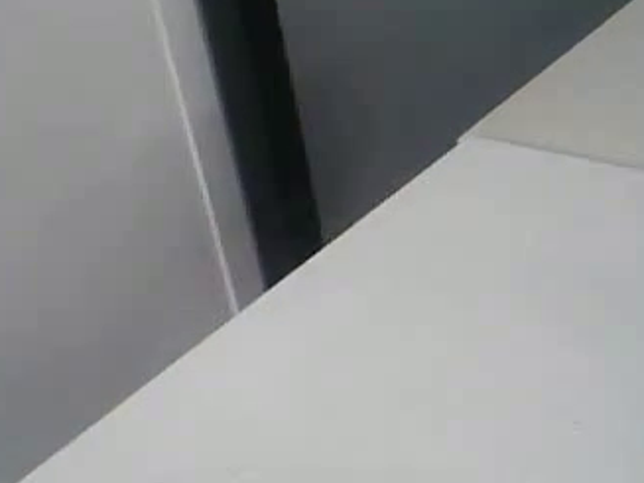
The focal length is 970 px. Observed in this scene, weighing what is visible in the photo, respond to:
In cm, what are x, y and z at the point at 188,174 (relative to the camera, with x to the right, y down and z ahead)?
(-12.4, -6.2, 89.1)

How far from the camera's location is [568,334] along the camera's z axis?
571 millimetres

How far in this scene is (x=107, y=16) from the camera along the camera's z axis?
0.790 metres

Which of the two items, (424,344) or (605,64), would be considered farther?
(605,64)

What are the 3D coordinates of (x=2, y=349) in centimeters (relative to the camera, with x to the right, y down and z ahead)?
(-26.1, 8.9, 78.8)

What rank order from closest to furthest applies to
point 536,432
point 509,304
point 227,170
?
point 536,432 → point 509,304 → point 227,170

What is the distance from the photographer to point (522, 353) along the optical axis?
561 millimetres

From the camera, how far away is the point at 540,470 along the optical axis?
487 mm

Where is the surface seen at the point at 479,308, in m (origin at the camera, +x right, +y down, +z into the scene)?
(0.097, 0.041, 0.603)

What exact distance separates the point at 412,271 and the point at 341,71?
20.35 inches

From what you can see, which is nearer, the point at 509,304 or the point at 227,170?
the point at 509,304

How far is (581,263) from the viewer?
24.76 inches

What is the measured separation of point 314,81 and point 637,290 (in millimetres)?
568

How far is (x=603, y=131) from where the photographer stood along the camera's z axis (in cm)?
78.1

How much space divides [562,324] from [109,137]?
0.425m

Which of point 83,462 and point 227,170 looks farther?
point 227,170

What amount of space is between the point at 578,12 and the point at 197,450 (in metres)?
1.189

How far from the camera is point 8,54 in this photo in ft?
2.412

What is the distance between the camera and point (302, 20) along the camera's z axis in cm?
104.8

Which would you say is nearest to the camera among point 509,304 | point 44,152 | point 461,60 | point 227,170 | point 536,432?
point 536,432

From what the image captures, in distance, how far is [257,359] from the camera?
59.5cm

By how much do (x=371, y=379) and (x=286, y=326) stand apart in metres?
0.080

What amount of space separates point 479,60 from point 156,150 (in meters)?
0.630
